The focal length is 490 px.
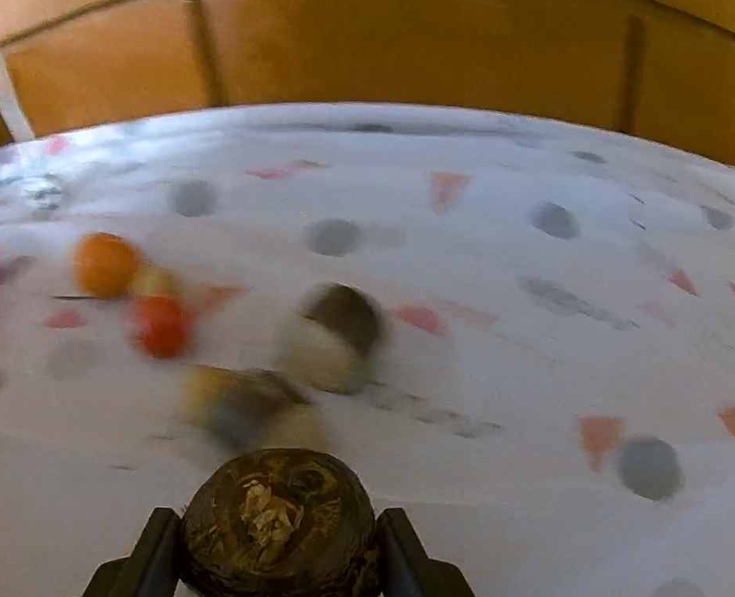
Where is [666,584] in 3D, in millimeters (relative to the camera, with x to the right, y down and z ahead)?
(109, 88, 123)

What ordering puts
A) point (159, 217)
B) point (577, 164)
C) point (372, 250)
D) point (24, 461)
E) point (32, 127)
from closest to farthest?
point (24, 461)
point (372, 250)
point (159, 217)
point (577, 164)
point (32, 127)

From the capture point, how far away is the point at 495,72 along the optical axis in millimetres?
392

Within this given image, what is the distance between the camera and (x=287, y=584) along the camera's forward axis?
86 mm

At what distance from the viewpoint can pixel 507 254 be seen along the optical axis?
26.9 centimetres

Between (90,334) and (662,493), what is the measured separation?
0.874 feet

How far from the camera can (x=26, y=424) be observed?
166 mm

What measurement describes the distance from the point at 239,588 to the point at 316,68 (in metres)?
0.418

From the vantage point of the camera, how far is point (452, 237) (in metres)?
0.278

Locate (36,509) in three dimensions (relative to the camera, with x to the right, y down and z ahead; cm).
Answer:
(-12.0, 7.4, 13.5)

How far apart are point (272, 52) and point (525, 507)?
1.334 ft

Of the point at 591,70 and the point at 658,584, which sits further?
the point at 591,70

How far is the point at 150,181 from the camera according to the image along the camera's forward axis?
0.353 meters

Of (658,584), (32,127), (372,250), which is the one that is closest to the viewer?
(658,584)

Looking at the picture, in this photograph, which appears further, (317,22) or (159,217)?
(317,22)

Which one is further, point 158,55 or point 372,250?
point 158,55

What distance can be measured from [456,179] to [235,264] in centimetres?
14.2

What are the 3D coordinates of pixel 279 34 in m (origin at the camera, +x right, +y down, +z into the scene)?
(-0.066, -0.241, 0.386)

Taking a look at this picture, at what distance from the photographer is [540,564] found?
0.132 m

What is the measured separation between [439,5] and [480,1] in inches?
1.44

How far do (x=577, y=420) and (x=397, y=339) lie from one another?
8.6 cm

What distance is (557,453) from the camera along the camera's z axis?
0.168 meters

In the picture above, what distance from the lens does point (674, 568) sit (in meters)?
0.127
